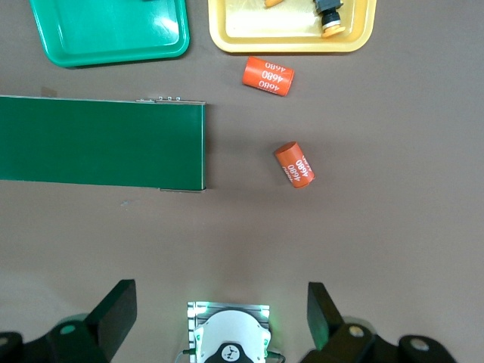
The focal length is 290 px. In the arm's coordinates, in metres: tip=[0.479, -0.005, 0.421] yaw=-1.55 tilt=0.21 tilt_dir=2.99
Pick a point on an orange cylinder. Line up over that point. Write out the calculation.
Orange cylinder: at (290, 155)
Spot straight below the gripper: (243, 144)
Error right in the image ≈ 0.084 m
Error up in the image ≈ -0.012 m
Image right, in the arm's axes = (cos(yaw), sin(yaw)) = (cos(-1.55), sin(-1.55)) = (0.021, -1.000)
Image up, in the arm's axes = (-sin(yaw), cos(yaw)) = (1.000, 0.021)
Move = error right × image right + error up × image up = 0.084 × (0.021, -1.000) + (-0.012) × (1.000, 0.021) = (-0.010, -0.084) m
Target = tip + move = (0.479, -0.005) + (-0.010, -0.084) = (0.469, -0.089) m
Distance to move = √((-0.010)² + (-0.084)²) = 0.085 m
Already lined up (within 0.02 m)? 0.085 ≥ 0.02, so no
